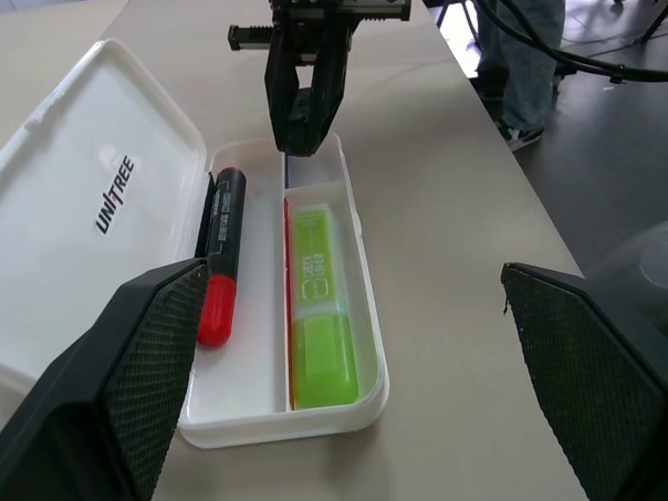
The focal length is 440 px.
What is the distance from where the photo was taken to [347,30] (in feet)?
0.77

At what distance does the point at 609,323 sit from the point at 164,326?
7.3cm

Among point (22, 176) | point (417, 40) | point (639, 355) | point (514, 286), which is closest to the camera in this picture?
point (639, 355)

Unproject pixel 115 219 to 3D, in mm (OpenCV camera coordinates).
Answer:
(-99, -14, 195)

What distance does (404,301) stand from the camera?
0.721 feet

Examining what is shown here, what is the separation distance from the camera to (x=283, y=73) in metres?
0.24

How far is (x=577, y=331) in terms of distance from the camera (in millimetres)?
75

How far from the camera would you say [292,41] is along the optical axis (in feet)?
0.78

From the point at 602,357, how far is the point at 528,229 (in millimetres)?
184

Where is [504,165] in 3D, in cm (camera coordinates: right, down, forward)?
(10.8, -5.4, 27.7)

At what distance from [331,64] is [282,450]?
7.42 inches

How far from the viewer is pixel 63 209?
0.553 feet

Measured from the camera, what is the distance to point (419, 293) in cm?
22.1

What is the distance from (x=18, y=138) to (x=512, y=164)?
0.849ft

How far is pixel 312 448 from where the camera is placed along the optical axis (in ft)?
0.57

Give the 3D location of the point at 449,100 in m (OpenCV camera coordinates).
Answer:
(0.089, -0.116, 0.336)

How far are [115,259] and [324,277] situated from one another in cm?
9.4

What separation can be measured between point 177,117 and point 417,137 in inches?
6.34

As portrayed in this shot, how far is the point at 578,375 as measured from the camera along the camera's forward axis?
7.4 cm

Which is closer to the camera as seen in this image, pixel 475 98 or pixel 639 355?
pixel 639 355

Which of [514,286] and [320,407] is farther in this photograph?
[320,407]

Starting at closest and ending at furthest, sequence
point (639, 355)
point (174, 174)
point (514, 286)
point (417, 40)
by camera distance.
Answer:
point (639, 355) → point (514, 286) → point (174, 174) → point (417, 40)
